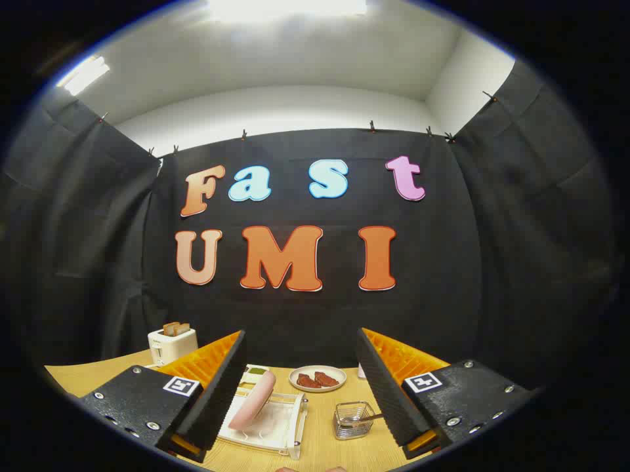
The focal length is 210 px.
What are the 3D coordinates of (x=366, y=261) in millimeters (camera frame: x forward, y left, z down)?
(820, -203, 114)

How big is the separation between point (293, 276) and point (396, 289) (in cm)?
41.5

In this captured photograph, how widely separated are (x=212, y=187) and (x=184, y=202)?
184mm

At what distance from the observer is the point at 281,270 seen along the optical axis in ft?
2.722

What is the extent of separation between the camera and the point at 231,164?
101.5 centimetres

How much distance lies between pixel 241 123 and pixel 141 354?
1.594m

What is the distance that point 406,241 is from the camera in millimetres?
832

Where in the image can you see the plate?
(252, 399)

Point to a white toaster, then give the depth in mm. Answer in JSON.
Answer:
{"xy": [171, 344], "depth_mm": 471}

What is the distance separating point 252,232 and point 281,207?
0.177m

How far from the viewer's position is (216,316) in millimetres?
793

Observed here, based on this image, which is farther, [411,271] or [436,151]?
[436,151]

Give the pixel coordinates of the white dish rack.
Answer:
(274, 429)

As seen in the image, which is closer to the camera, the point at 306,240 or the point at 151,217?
the point at 306,240

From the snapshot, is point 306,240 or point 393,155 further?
point 393,155

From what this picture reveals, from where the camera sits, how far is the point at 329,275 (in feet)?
2.673

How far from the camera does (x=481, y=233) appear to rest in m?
0.777

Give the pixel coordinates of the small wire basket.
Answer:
(352, 419)

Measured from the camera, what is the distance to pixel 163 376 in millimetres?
54

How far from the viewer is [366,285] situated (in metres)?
0.795

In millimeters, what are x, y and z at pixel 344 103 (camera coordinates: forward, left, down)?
(1250, -228, -1090)
